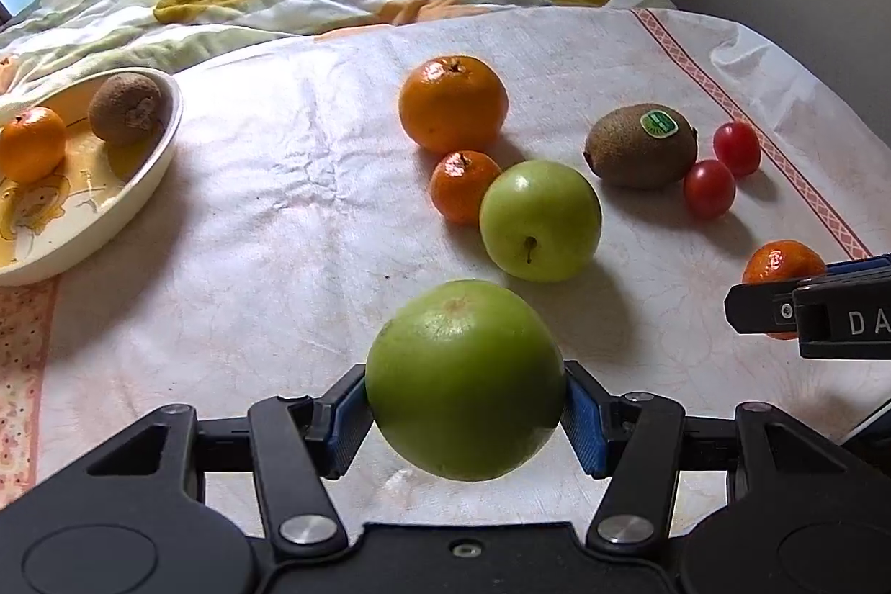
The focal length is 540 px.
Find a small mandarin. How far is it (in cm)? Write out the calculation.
Location: (462, 186)
Edges: (446, 220), (476, 151)
Span in pixels = √((476 - 446)² + (220 - 151)²) = 75 px
Real span ≈ 3.7 cm
Distance from the camera = focal length · real span / span in pixels = 540 · 3.7 / 75 = 26.6 cm
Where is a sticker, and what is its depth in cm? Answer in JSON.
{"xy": [658, 124], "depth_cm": 27.0}
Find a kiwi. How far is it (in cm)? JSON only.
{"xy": [128, 108], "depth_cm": 28.3}
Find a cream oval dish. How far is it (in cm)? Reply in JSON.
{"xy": [135, 194], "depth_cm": 24.6}
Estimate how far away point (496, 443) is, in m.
0.115
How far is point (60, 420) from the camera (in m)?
0.190
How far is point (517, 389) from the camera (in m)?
0.115
